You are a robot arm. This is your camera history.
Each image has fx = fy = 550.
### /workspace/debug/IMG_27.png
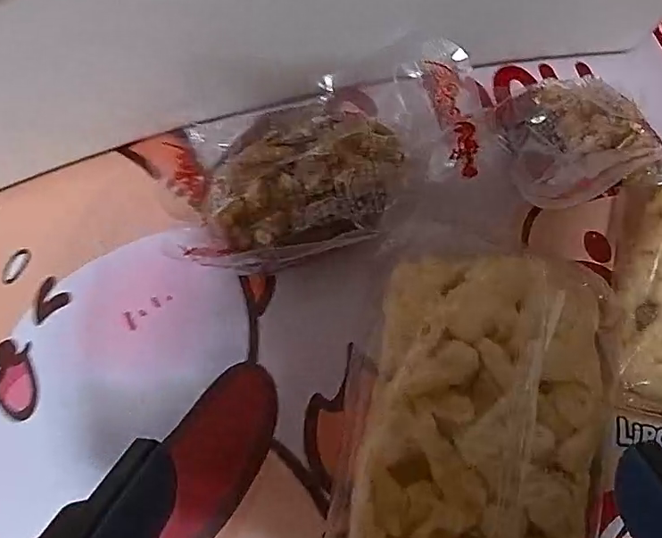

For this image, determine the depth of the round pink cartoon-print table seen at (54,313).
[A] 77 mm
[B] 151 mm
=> B
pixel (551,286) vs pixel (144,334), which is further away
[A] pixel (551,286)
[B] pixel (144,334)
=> B
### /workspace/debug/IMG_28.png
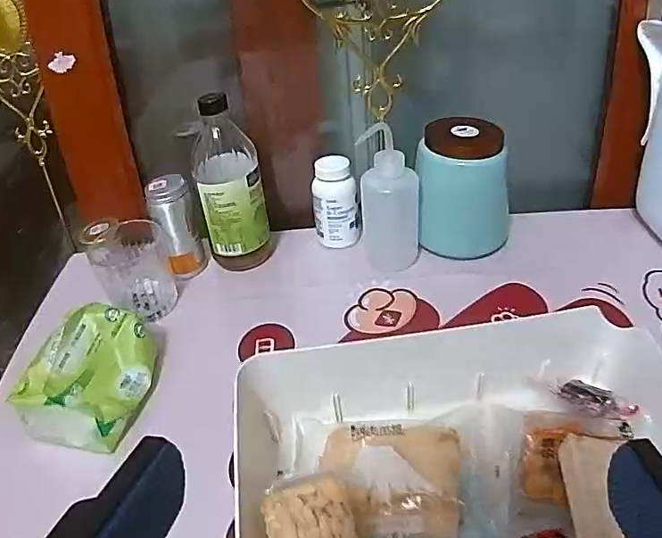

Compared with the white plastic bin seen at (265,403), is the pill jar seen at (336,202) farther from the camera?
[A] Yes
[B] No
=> A
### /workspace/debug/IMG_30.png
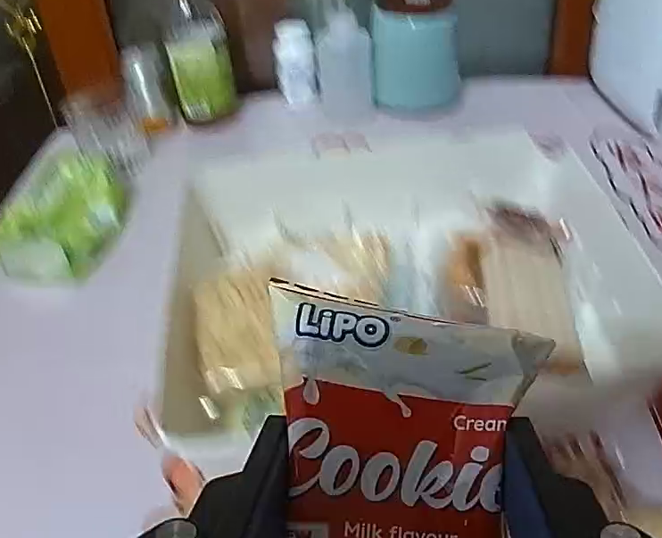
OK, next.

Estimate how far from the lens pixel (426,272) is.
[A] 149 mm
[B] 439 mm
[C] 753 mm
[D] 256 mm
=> B
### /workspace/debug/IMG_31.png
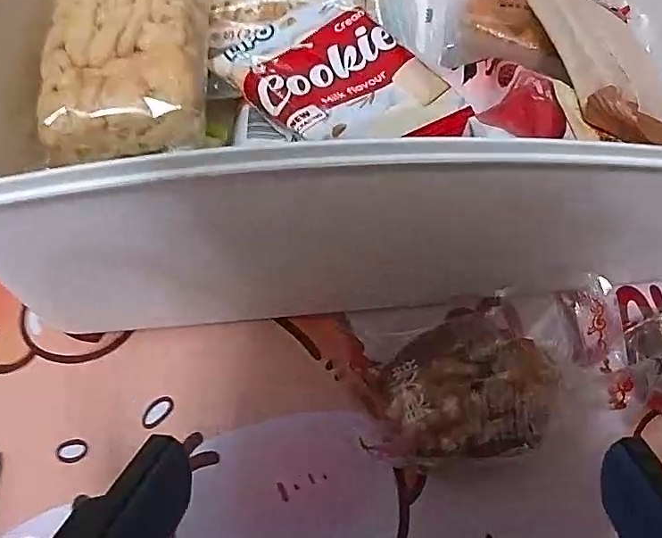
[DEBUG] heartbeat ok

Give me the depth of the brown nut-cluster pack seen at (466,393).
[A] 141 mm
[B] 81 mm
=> A
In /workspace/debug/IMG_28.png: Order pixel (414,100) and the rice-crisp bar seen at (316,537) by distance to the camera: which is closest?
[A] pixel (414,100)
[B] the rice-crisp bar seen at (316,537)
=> B
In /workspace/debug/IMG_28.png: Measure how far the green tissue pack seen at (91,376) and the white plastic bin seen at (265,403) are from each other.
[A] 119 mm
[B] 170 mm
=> B
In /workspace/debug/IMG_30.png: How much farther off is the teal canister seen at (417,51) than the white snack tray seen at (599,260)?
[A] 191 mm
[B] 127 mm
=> A
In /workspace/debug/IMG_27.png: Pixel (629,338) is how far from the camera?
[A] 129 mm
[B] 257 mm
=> A
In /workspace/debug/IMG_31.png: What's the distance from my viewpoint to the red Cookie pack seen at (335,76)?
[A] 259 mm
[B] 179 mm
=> B
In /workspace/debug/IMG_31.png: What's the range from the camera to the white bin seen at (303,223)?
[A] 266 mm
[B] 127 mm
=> B
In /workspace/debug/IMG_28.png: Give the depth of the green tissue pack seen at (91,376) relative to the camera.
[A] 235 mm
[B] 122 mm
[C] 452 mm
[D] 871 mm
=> C
